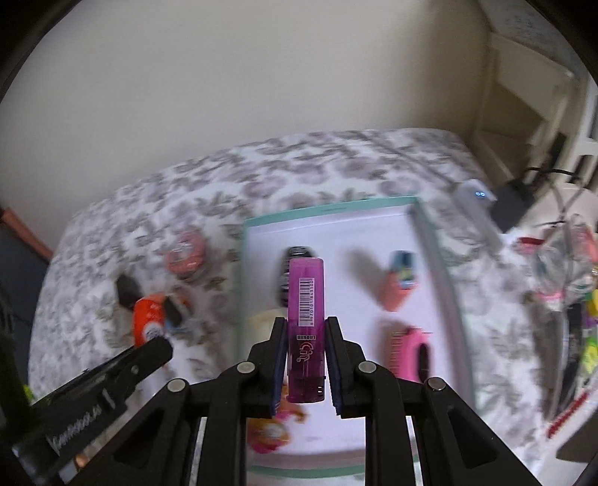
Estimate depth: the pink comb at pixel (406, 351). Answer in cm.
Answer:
17.4 cm
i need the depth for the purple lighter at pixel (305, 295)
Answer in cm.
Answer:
12.2 cm
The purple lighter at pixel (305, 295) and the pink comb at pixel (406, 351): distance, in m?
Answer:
0.117 m
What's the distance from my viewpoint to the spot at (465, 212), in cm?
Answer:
27.5 cm
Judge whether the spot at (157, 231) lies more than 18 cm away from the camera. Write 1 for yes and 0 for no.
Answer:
1
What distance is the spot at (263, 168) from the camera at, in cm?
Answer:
38.1 cm
